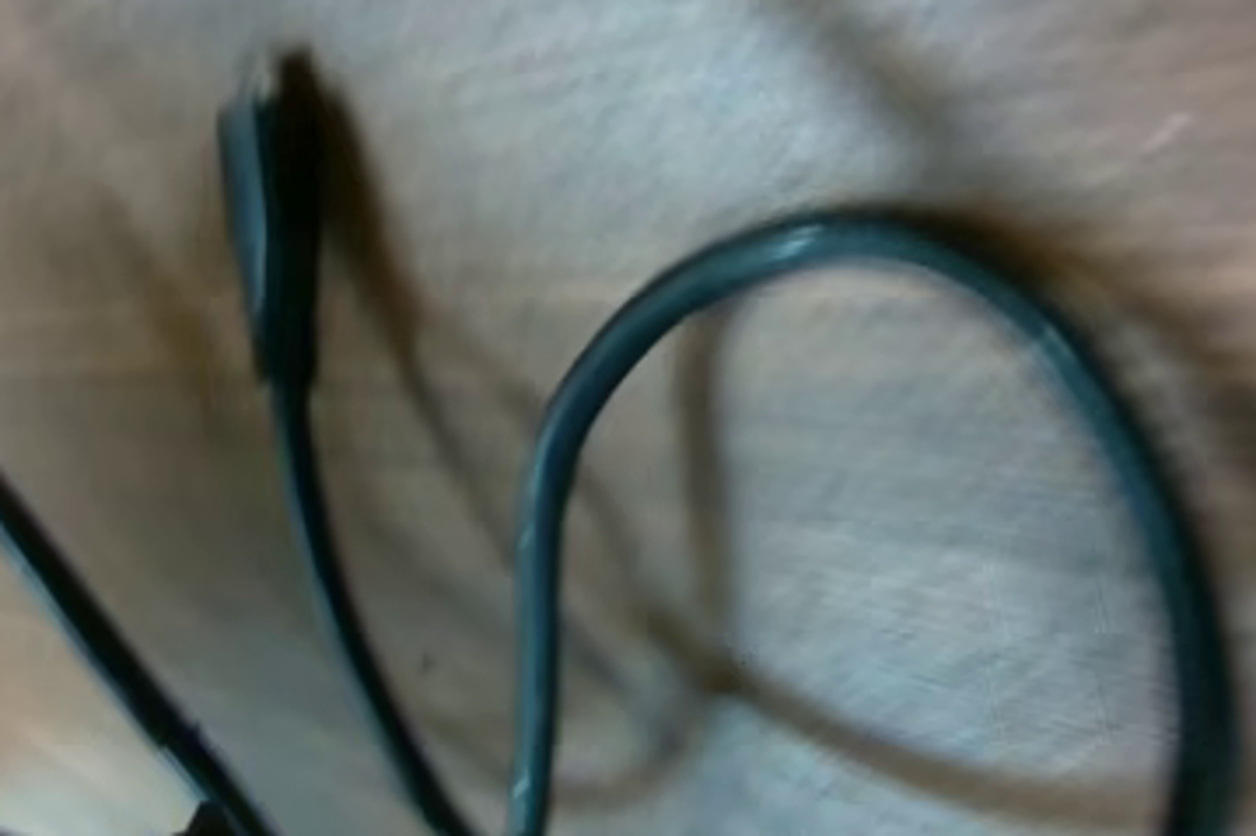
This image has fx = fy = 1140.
the small black plug near (274, 117) longest visible dimension - 0.045 meters.
